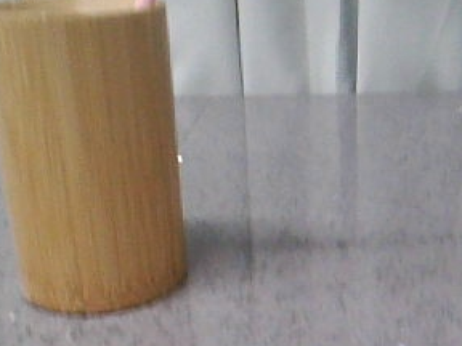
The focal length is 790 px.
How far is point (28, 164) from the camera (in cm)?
33.9
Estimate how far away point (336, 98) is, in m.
0.742
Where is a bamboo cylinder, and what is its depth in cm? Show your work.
Pixel: (77, 69)
Edges: (1, 161), (176, 139)
Size in pixels = √((176 − 1)² + (161 − 139)²) = 176 px
Real size ≈ 7.6 cm
Distance = focal length × real size ÷ size in pixels = 790 × 7.6 ÷ 176 = 34.1 cm
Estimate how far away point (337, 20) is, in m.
0.716
